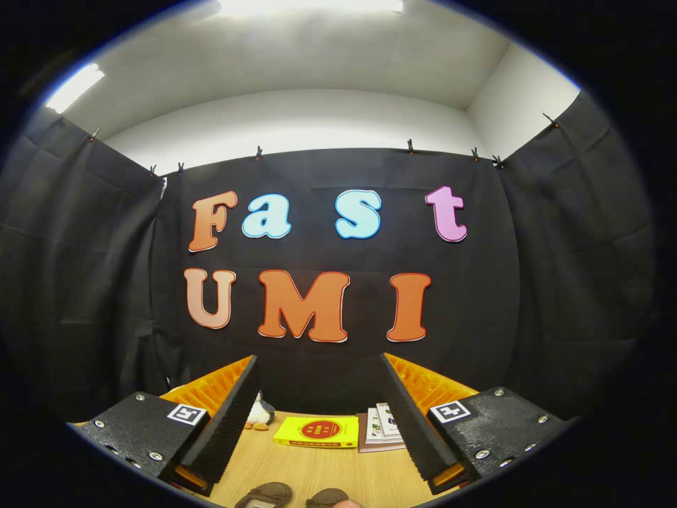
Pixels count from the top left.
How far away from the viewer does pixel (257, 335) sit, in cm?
85.8 cm
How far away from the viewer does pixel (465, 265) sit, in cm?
85.8 cm
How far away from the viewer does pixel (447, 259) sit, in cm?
86.8 cm
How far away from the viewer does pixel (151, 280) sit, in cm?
94.4 cm
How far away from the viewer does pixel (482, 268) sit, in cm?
85.1 cm
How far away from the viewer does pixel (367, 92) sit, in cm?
136.1 cm
